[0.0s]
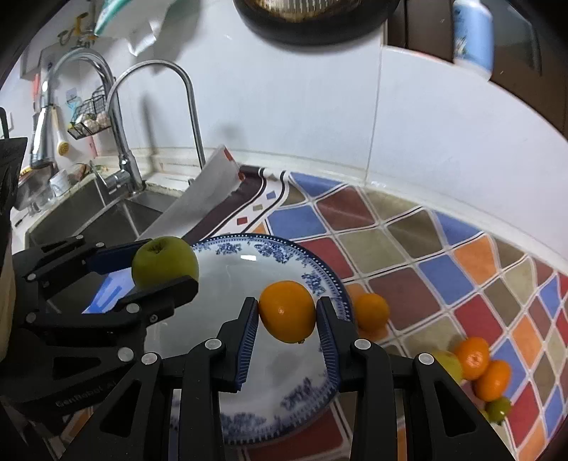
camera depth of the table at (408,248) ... 26 centimetres
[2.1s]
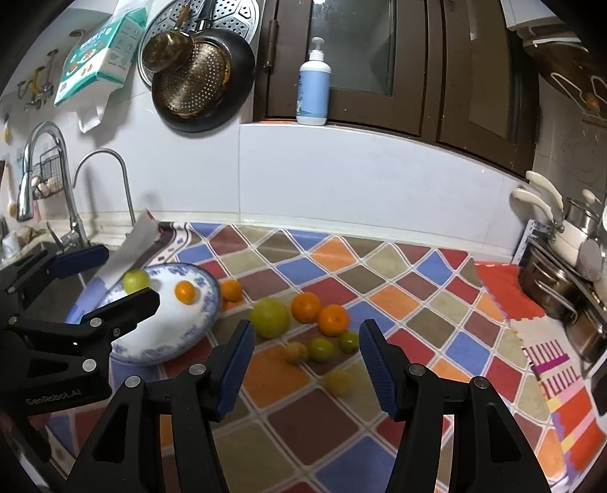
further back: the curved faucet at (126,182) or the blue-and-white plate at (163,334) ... the curved faucet
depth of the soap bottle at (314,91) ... 35 centimetres
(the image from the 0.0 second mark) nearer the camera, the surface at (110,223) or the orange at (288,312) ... the orange at (288,312)
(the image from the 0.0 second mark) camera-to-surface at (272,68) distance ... 24 centimetres
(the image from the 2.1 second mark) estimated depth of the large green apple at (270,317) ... 27 centimetres
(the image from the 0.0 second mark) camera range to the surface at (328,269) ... 22 centimetres
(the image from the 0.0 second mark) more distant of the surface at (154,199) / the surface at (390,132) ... the surface at (154,199)
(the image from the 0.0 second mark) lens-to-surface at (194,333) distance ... 18 centimetres
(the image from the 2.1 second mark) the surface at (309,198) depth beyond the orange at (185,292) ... 15 centimetres
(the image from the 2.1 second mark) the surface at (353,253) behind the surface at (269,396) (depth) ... 24 centimetres
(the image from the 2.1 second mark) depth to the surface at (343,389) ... 22 centimetres
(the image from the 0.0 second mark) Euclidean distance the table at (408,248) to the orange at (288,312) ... 22 centimetres
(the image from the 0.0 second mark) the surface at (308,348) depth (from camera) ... 17 centimetres
